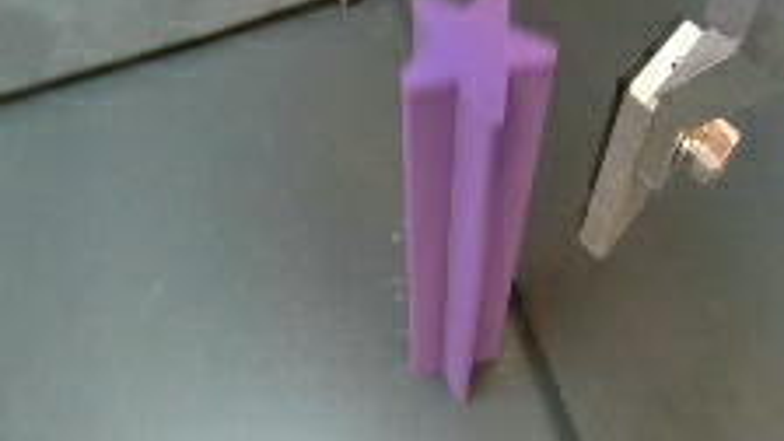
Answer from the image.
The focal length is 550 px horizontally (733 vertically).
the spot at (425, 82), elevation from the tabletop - 5.9 inches
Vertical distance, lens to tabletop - 10.0 inches
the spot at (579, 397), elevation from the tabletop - 0.7 inches
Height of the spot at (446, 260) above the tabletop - 3.2 inches
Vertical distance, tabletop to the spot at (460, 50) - 5.9 inches
